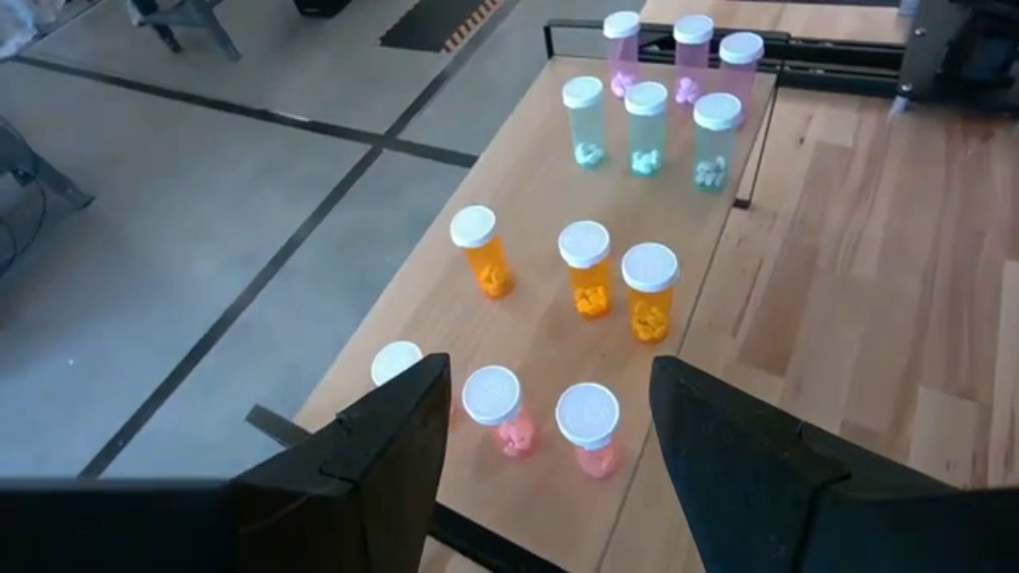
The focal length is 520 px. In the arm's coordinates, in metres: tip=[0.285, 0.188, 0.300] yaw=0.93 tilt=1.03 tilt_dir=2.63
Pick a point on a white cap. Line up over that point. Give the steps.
White cap: at (589, 405)
Spot straight below the gripper: (615, 550)
Gap right in the image ≈ -0.001 m
Gap up in the image ≈ 0.045 m
Image right, in the arm's axes = (cos(yaw), sin(yaw)) = (cos(0.93), sin(0.93)) = (0.598, 0.802)
Image up, in the arm's axes = (-sin(yaw), cos(yaw)) = (-0.802, 0.598)
Move = gap right × image right + gap up × image up = -0.001 × (0.598, 0.802) + 0.045 × (-0.802, 0.598) = (-0.037, 0.026) m
New position = tip + move = (0.285, 0.188) + (-0.037, 0.026) = (0.248, 0.214) m
Length of the move = √((-0.037)² + 0.026²) = 0.045 m
Lined up already (within 0.02 m)? 0.045 ≥ 0.02, so no
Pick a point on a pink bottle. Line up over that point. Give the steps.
Pink bottle: at (494, 400)
Spot straight below the gripper: (615, 550)
Gap right in the image ≈ -0.043 m
Gap up in the image ≈ 0.051 m
Image right, in the arm's axes = (cos(yaw), sin(yaw)) = (cos(0.93), sin(0.93)) = (0.598, 0.802)
Image up, in the arm's axes = (-sin(yaw), cos(yaw)) = (-0.802, 0.598)
Move = gap right × image right + gap up × image up = -0.043 × (0.598, 0.802) + 0.051 × (-0.802, 0.598) = (-0.067, -0.004) m
New position = tip + move = (0.285, 0.188) + (-0.067, -0.004) = (0.218, 0.184) m
Length of the move = √((-0.067)² + (-0.004)²) = 0.067 m
Lined up already (within 0.02 m)? 0.067 ≥ 0.02, so no
